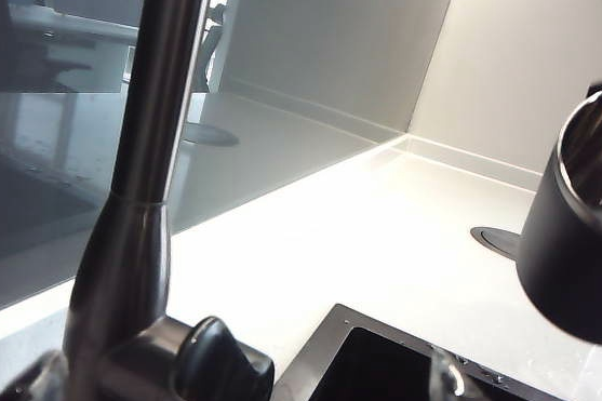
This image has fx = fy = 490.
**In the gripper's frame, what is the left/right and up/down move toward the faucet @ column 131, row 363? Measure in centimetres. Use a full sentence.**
To center the faucet @ column 131, row 363 on the tool axis, the gripper moves 5.7 cm left and 8.4 cm down.

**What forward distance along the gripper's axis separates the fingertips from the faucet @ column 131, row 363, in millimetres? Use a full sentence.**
Along the tool axis, the faucet @ column 131, row 363 sits beyond the tool tip by 71 mm.

